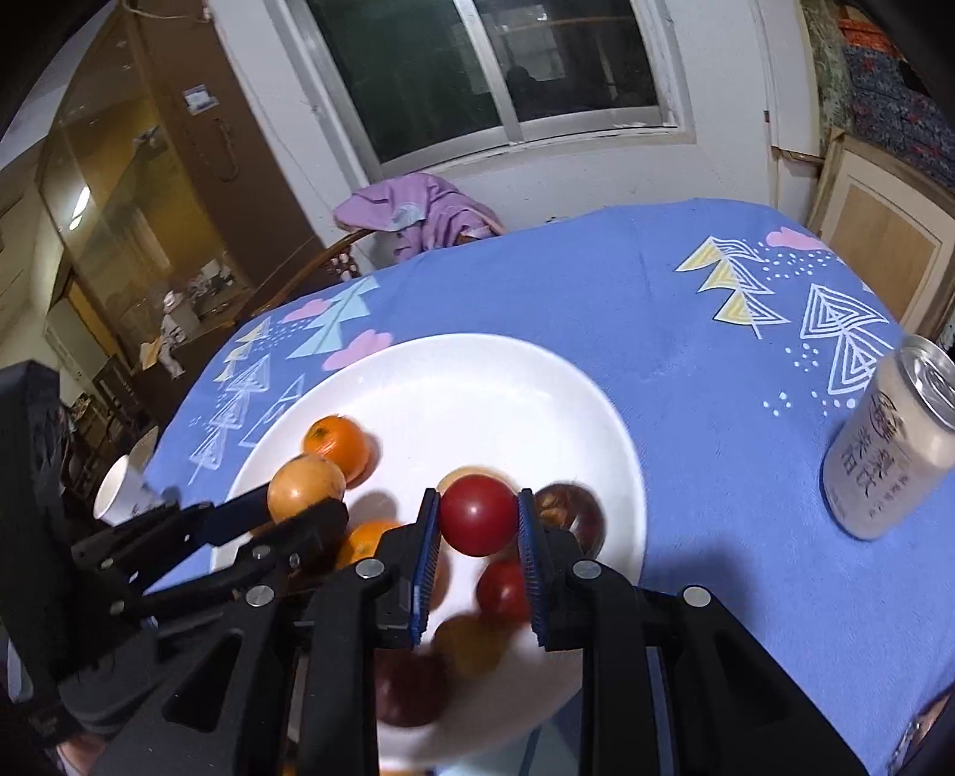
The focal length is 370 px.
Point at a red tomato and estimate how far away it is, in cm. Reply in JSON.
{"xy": [478, 507], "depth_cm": 10.9}
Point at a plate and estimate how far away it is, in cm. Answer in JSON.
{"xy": [446, 402], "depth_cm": 24.2}
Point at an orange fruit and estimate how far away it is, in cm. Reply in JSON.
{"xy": [336, 437], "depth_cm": 20.8}
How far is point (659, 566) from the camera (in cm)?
14.7
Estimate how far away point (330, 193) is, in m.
1.102
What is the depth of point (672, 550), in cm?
14.9
